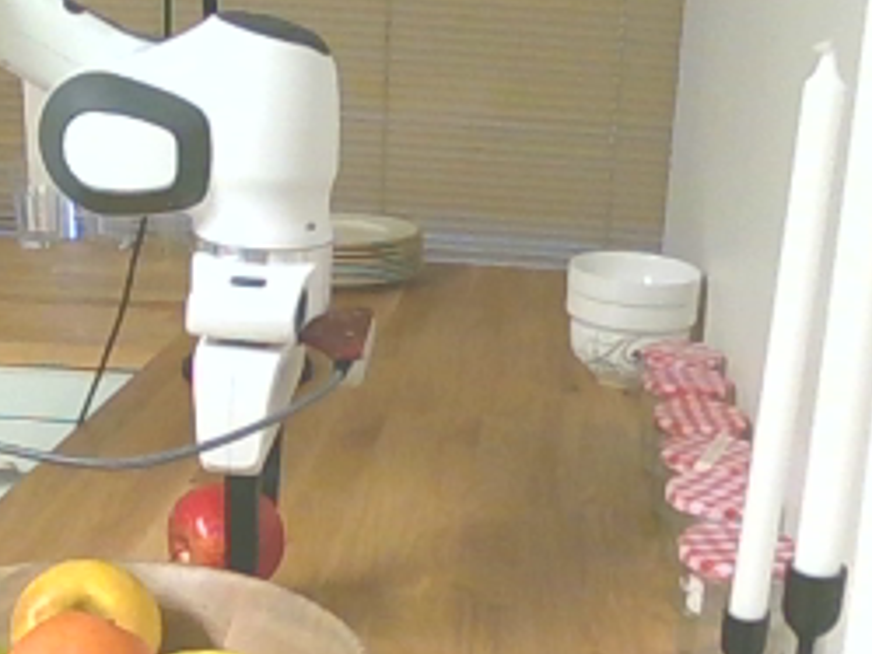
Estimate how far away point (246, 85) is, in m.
0.786
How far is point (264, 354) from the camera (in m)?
0.795
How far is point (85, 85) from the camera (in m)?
0.791
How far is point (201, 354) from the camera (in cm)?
79.3
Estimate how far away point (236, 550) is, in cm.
88.8
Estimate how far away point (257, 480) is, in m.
0.860
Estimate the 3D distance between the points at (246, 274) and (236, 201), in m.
0.043
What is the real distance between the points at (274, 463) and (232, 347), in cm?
16.4
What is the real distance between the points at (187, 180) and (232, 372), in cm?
11.6
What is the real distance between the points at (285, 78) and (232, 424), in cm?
20.1
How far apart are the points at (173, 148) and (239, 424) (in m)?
0.163
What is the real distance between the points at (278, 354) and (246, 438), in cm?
5.2
